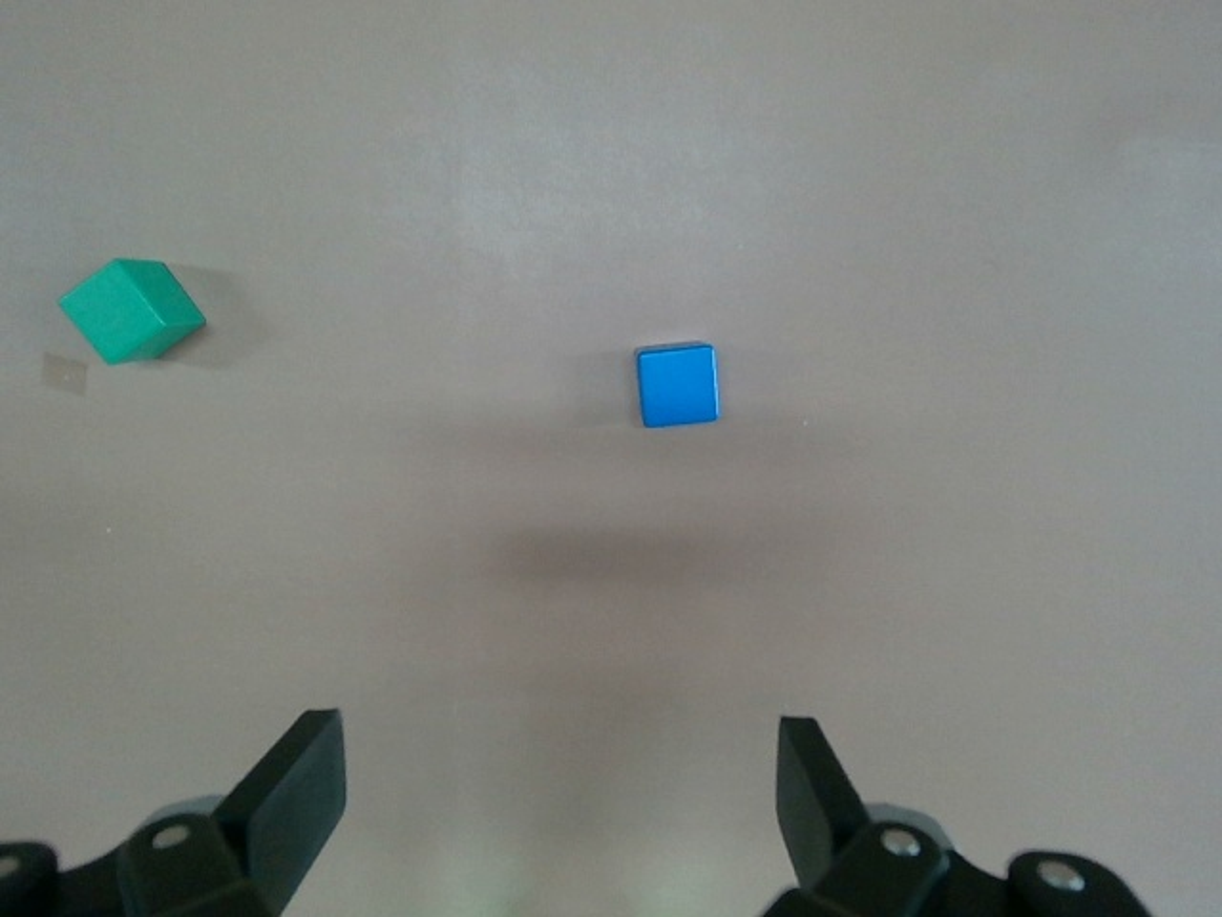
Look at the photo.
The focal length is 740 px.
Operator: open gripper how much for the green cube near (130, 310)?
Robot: 6.4 centimetres
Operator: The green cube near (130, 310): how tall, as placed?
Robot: 5.2 centimetres
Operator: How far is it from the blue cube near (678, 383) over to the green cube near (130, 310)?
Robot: 34.7 centimetres
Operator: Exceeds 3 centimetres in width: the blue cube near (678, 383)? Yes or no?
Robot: yes
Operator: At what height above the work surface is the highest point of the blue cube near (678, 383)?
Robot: 5.1 centimetres
